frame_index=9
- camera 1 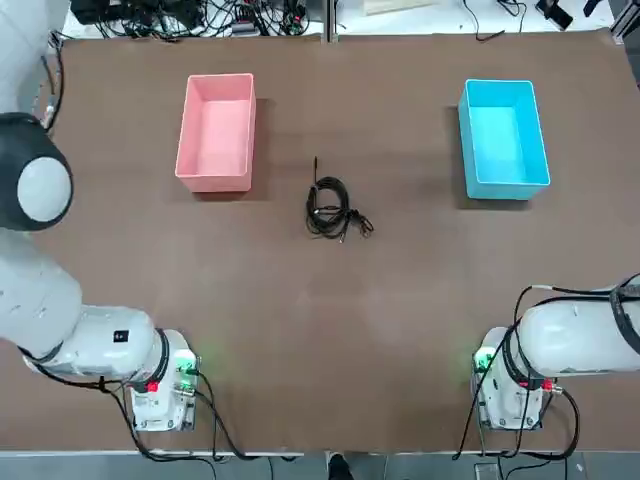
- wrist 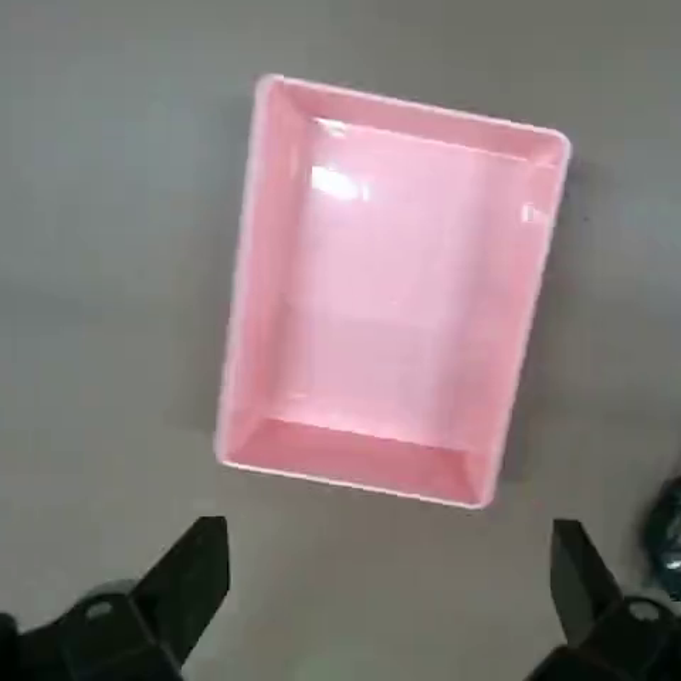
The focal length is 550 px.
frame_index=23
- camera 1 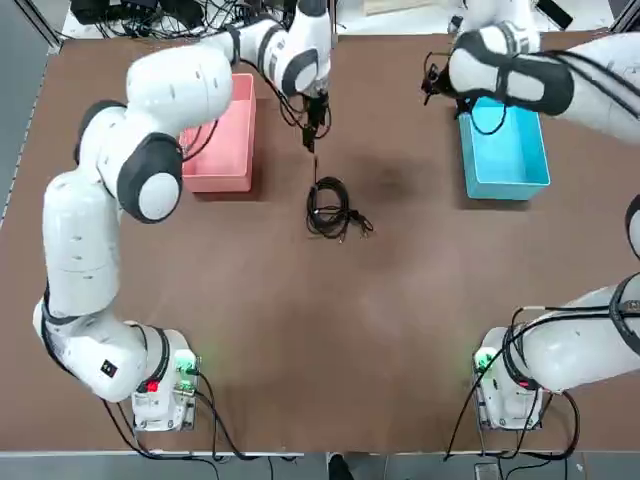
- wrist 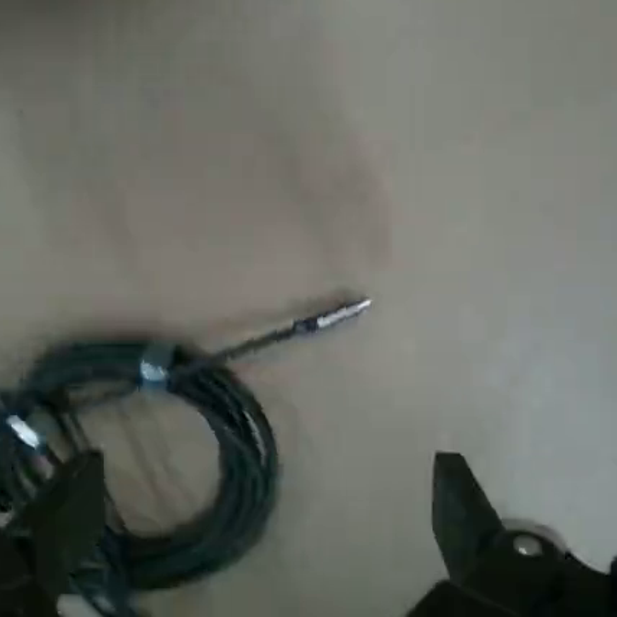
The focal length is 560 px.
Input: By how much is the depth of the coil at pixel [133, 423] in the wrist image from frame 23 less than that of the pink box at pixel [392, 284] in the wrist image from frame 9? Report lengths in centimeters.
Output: 25.8 centimetres
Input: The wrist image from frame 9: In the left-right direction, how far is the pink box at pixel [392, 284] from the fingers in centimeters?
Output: Left 2.7 centimetres
